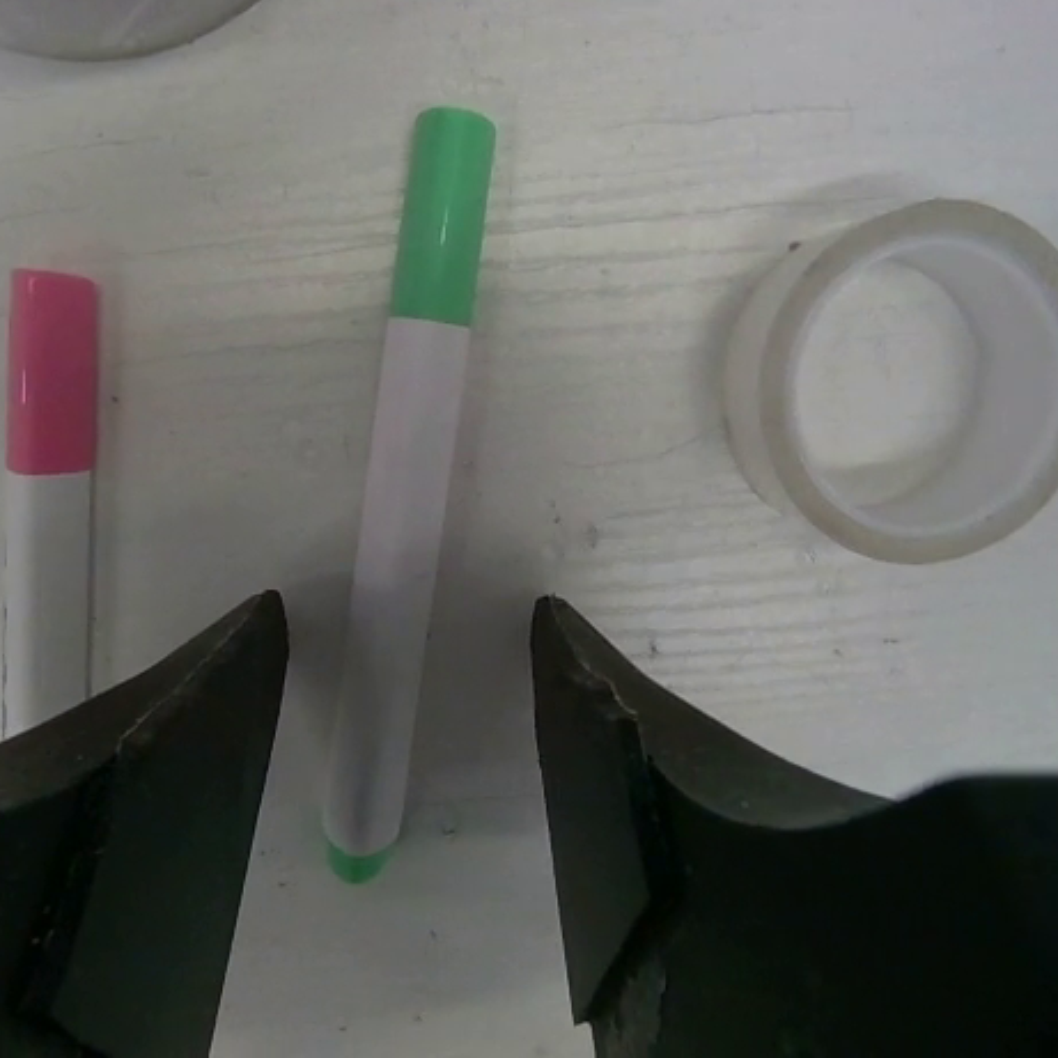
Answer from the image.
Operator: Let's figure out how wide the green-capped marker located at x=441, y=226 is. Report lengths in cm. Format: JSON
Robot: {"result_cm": 1.3}
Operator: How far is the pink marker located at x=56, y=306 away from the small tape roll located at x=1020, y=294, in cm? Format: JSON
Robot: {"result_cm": 14.1}
